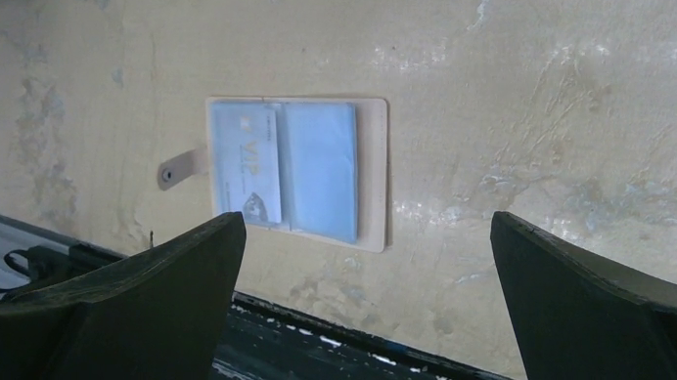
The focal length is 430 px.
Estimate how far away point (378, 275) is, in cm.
30.3
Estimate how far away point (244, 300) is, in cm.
36.6
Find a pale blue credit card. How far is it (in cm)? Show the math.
Pixel: (243, 121)
Edges: (242, 102), (248, 221)
Size in the image = sqrt((248 - 242)^2 + (221 - 102)^2) = 119 px
True size ≈ 9.4 cm
Depth = focal length * true size / size in the image = 430 * 9.4 / 119 = 34.0 cm
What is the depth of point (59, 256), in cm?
46.8
